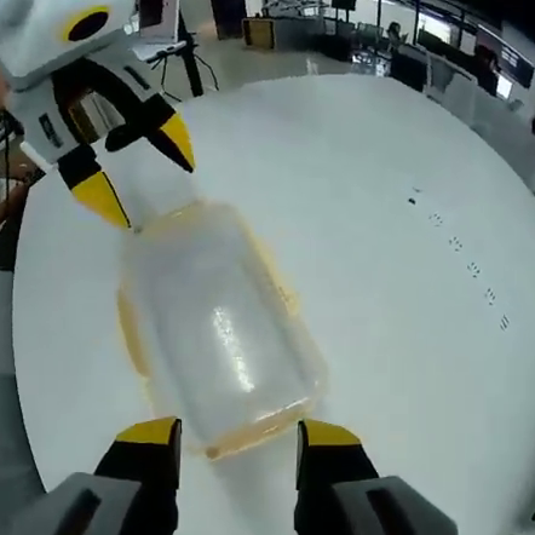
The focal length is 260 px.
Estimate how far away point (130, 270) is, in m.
0.276
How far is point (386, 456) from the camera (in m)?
0.167
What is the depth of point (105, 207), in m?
0.141
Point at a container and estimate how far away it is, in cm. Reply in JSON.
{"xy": [213, 333], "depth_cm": 23.5}
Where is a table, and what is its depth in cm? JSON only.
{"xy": [414, 301], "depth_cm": 22.0}
